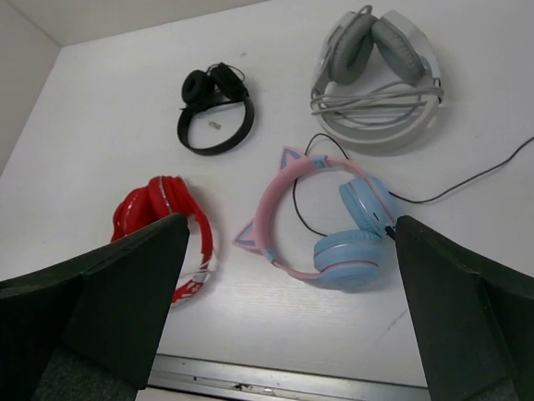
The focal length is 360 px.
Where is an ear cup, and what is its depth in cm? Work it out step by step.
Location: (354, 45)
Edges: (341, 82), (364, 14)
Apparent span = sqrt((364 - 341)^2 + (82 - 14)^2) = 72 px
Physical span: about 10.6 cm
Distance = focal length * physical span / apparent span = 360 * 10.6 / 72 = 53.0 cm
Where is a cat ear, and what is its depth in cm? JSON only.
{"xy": [290, 155], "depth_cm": 56.6}
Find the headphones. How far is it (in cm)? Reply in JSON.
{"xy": [349, 257], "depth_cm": 41.8}
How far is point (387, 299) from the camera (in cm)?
45.6
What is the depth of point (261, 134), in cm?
62.9
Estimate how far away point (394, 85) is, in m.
0.587
